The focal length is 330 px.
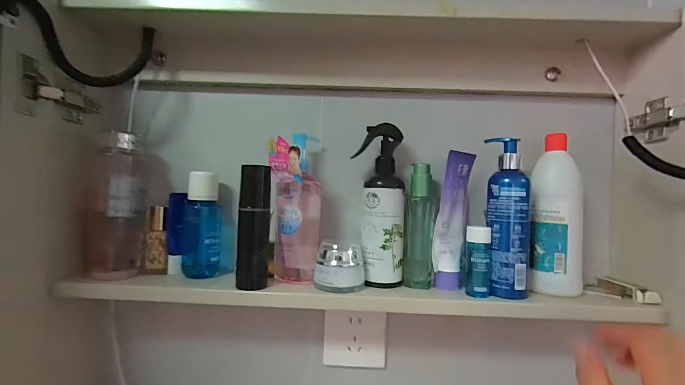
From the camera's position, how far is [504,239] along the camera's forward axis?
0.399 metres

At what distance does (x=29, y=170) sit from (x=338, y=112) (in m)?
0.362

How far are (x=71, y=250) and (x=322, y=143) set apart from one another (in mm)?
341

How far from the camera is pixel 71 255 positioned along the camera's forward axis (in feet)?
1.347

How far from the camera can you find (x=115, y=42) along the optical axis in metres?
0.443

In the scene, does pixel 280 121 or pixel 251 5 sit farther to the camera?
pixel 251 5

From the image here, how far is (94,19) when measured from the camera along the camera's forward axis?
41.4 centimetres

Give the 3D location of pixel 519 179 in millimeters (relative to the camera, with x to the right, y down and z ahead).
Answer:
(213, -16, 403)

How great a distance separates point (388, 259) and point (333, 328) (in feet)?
0.441

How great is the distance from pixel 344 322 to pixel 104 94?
0.443 m

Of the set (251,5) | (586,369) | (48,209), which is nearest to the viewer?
(586,369)

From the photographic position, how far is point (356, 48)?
0.718m

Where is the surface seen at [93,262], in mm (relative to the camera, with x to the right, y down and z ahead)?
(-325, 91, 437)

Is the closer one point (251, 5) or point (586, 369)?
point (586, 369)

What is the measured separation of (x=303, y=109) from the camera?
1.551 feet

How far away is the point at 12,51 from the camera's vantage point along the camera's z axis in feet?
1.097

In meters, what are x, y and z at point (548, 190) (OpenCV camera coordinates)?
(0.258, -0.002, 0.418)

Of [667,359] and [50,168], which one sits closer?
[667,359]

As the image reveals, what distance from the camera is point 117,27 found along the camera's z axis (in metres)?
0.444

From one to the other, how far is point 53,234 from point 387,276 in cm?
39.7

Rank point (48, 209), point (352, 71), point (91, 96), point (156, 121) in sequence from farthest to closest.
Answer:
point (352, 71) → point (156, 121) → point (91, 96) → point (48, 209)

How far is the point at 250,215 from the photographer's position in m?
0.390

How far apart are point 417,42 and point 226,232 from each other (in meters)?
0.571
